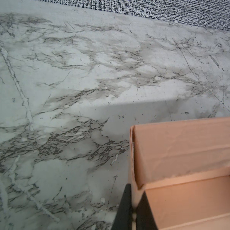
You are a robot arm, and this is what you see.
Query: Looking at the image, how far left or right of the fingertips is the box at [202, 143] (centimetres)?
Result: right by 4.7 centimetres
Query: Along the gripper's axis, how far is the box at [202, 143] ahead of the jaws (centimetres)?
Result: 0.8 centimetres
